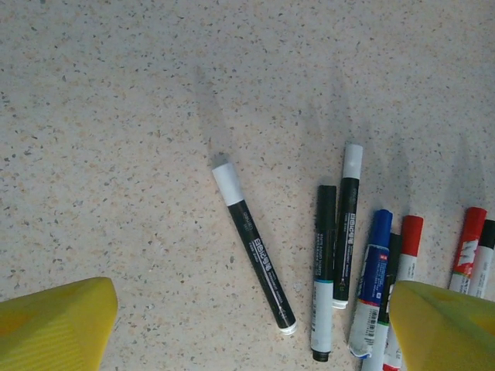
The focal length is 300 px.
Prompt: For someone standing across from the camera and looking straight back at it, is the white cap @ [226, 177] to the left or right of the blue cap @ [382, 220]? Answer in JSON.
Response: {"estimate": "right"}

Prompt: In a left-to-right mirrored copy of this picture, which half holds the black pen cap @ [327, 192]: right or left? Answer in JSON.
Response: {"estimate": "left"}

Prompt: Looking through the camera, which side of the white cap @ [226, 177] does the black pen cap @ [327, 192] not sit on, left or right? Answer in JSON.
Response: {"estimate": "left"}

